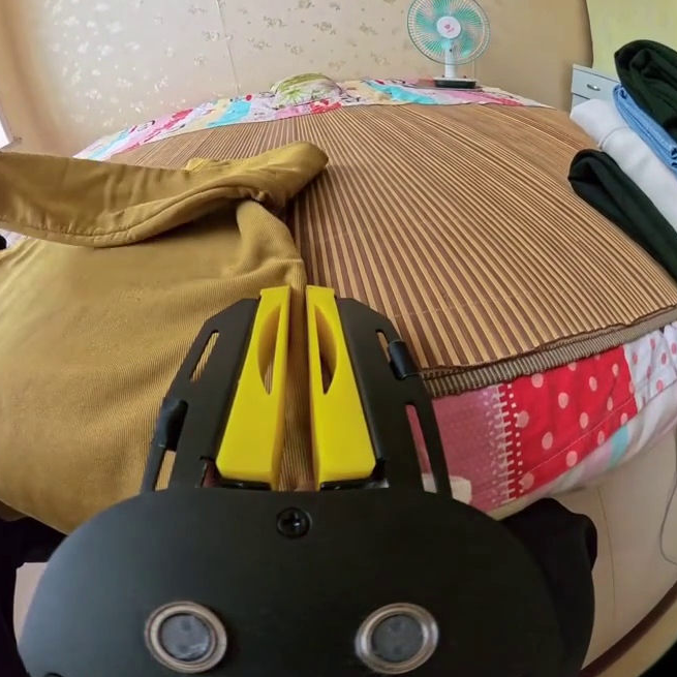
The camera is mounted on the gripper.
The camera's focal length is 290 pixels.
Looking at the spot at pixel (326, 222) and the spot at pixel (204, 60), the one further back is the spot at pixel (204, 60).
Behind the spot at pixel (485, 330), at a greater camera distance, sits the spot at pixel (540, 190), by 132 mm.
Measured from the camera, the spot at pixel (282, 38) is 914 mm away.
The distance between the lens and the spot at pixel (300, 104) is 847 mm.
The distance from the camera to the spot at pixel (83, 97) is 835 mm.
